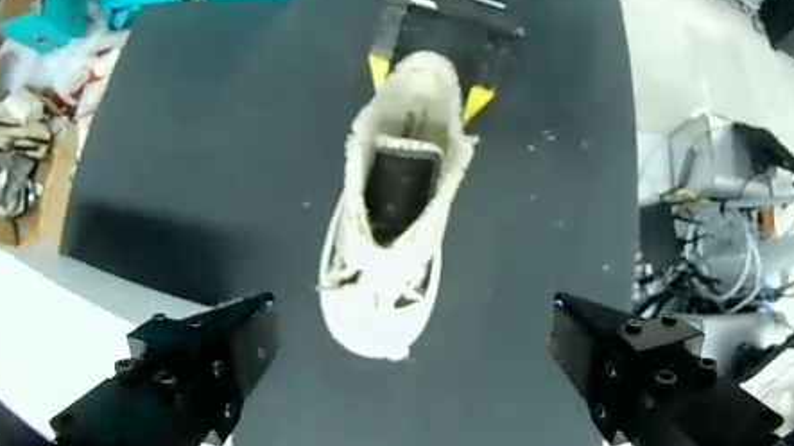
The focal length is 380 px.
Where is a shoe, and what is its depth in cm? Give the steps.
Pixel: (407, 145)
Opposite edges: (343, 190), (447, 217)
Apparent size = √((447 − 343)² + (217 − 190)²) = 107 px
Physical size ≈ 7.3 cm
Distance from the camera = focal length × physical size / apparent size = 380 × 7.3 / 107 = 25.9 cm
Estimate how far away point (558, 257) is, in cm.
32.9
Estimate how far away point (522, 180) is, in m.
0.349
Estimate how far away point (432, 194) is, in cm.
27.7
